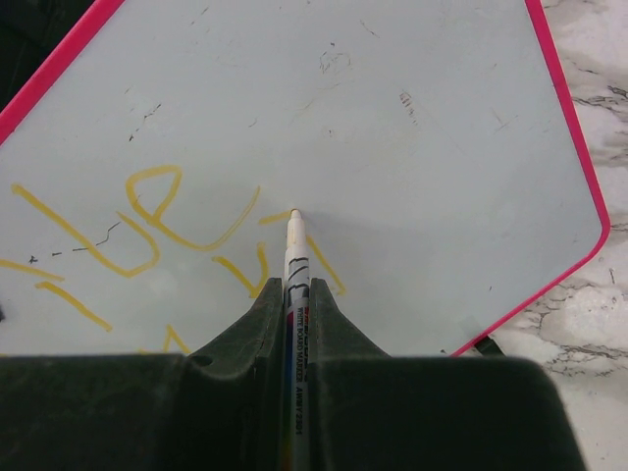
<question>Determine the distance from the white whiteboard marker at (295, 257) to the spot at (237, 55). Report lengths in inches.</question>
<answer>3</answer>
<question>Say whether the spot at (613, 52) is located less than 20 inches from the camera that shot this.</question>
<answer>Yes.</answer>
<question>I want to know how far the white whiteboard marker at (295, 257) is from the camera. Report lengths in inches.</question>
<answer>6</answer>
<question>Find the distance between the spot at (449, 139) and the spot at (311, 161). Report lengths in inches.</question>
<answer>3</answer>
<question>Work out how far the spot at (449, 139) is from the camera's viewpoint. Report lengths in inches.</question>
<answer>7</answer>
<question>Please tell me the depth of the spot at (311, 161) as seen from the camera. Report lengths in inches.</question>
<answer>7</answer>
